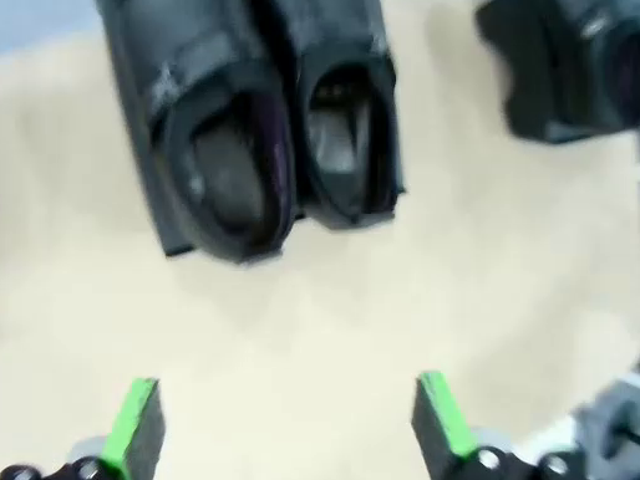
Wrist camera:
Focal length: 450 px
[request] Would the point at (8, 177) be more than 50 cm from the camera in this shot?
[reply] No.
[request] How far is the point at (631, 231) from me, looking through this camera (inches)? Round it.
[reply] 24 in or so.
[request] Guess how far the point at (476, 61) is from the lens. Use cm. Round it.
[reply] Its depth is about 48 cm.
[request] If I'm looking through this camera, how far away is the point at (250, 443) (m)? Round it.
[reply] 0.42 m or so.
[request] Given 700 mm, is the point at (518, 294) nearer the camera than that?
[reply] Yes.
